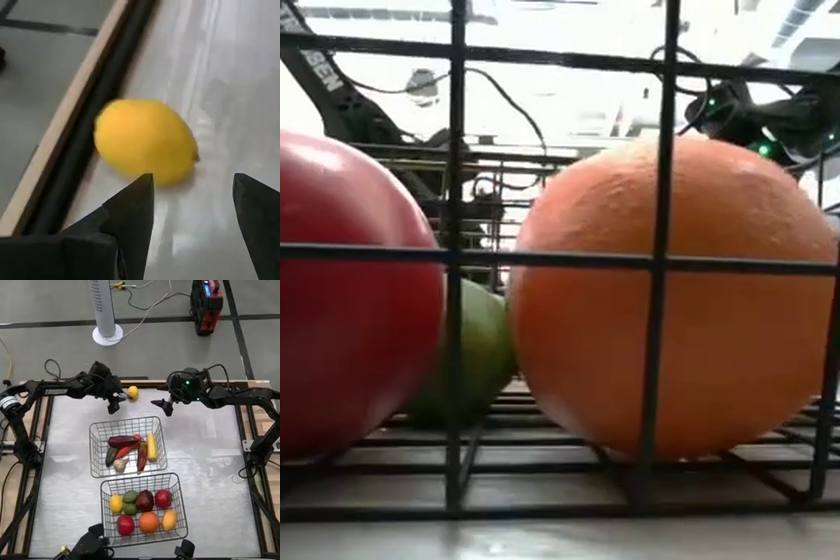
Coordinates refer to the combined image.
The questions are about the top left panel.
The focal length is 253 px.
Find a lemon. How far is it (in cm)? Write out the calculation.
Location: (145, 141)
Edges: (94, 140), (197, 144)
Size in pixels = √((197 - 94)² + (144 - 140)²) = 103 px
True size ≈ 6.2 cm
Distance = focal length × true size / size in pixels = 253 × 6.2 / 103 = 15.2 cm
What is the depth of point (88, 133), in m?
0.180
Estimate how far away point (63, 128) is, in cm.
18.0
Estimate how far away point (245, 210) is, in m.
0.092
